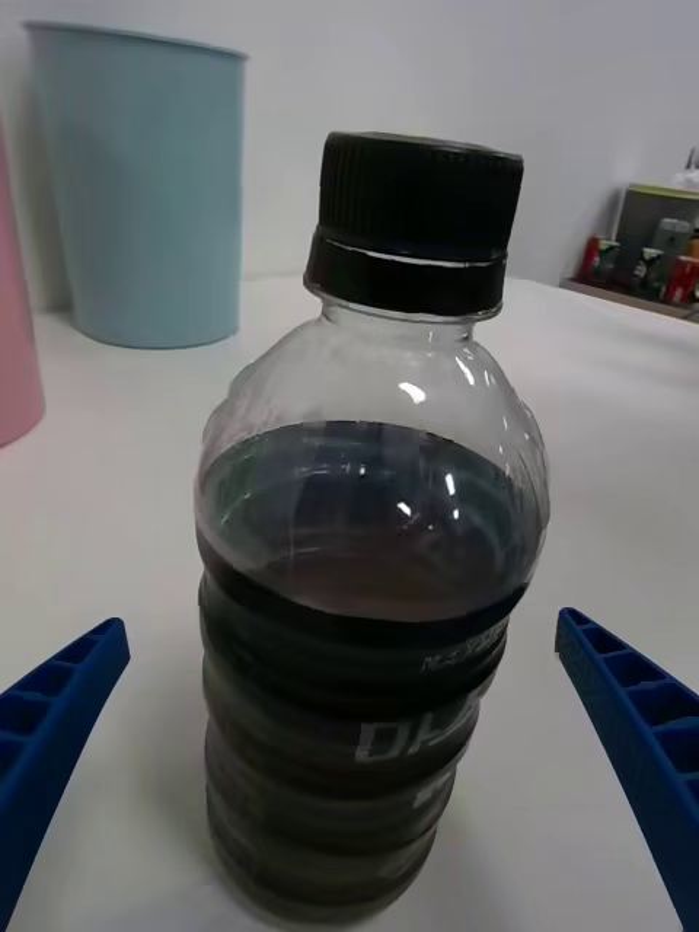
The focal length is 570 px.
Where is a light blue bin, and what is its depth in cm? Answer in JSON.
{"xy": [139, 188], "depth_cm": 42.5}
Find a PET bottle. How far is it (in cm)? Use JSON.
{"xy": [372, 584], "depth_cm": 8.9}
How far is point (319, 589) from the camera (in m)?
0.09
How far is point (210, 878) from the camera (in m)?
0.16
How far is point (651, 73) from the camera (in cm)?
133.6
